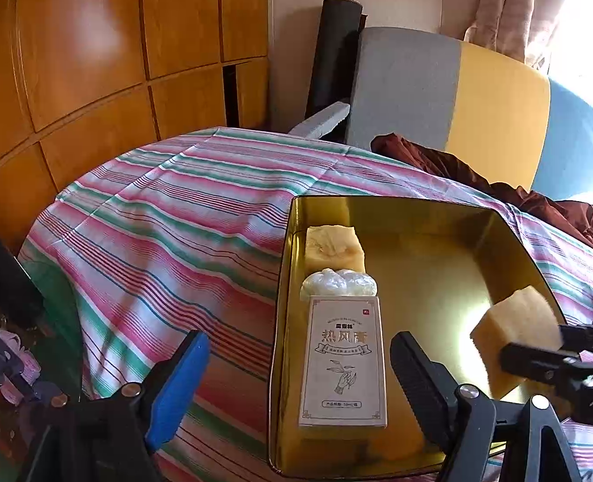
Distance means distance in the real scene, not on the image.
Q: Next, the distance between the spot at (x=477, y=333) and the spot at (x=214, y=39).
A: 1.166 m
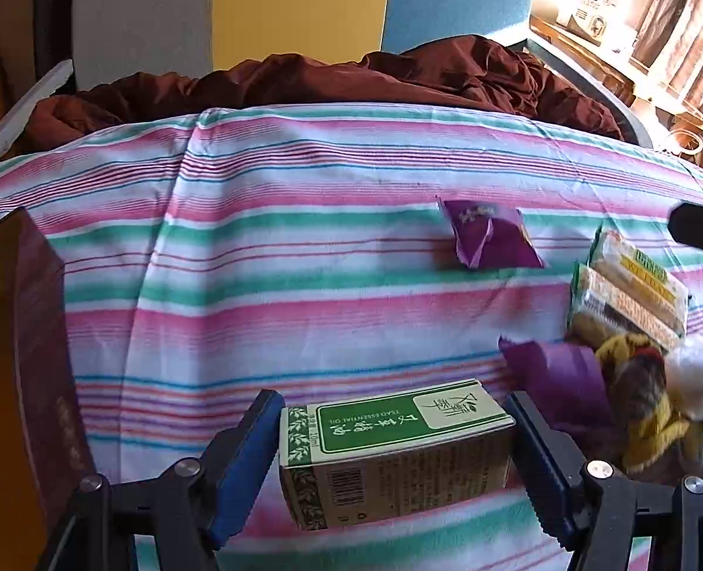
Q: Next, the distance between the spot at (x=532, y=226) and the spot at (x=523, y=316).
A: 0.085 m
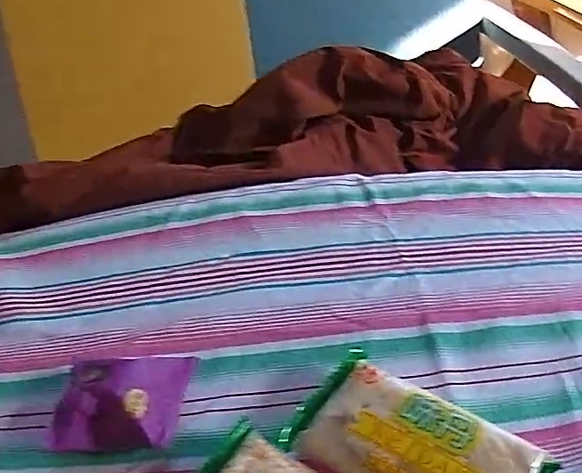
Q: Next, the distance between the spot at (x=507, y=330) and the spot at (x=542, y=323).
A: 0.023 m
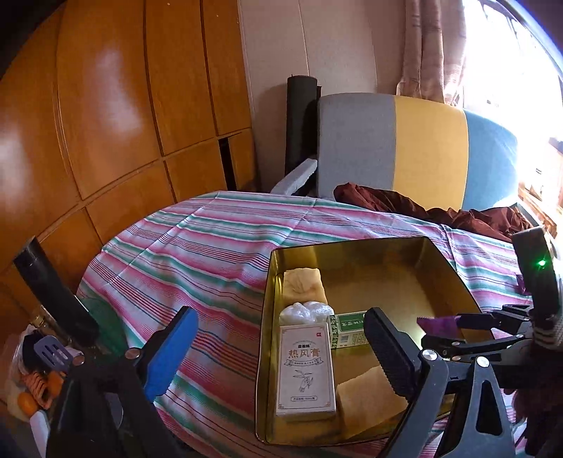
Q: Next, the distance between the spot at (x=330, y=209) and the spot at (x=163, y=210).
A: 0.559 m
